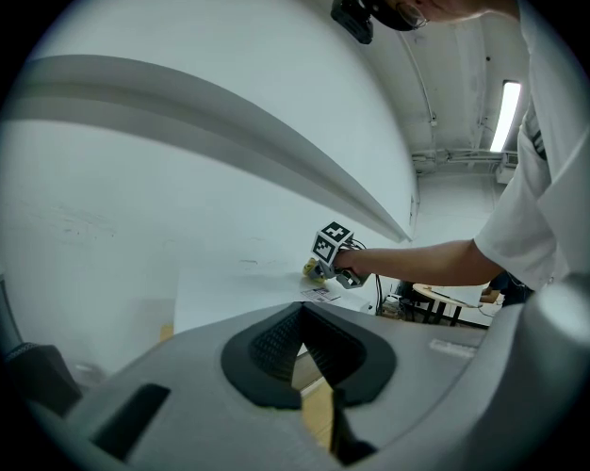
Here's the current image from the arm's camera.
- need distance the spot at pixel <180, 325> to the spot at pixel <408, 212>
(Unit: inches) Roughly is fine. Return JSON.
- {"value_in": 110}
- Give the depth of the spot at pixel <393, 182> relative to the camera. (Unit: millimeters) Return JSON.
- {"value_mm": 1272}
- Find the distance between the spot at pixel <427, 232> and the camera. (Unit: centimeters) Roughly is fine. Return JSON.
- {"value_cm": 250}
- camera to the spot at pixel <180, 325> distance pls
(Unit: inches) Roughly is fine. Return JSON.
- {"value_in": 6}
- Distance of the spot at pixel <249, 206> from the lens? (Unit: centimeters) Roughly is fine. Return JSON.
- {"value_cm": 55}
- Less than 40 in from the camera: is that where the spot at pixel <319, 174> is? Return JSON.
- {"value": true}
